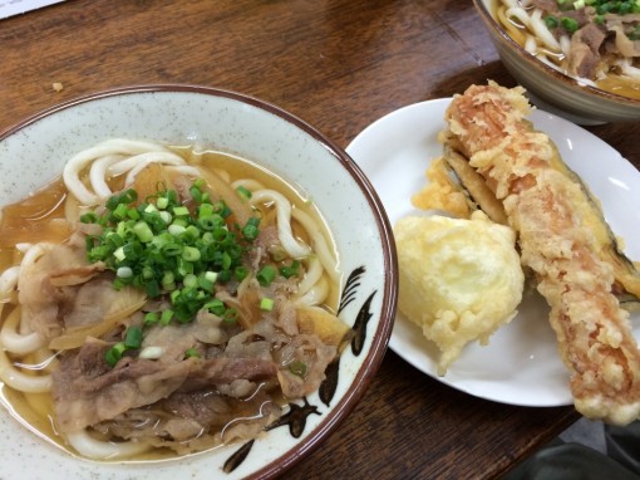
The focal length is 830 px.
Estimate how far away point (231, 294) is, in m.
0.410
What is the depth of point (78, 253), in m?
0.412
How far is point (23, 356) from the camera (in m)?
0.408
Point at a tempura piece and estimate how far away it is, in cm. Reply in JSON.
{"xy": [457, 279], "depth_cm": 44.6}
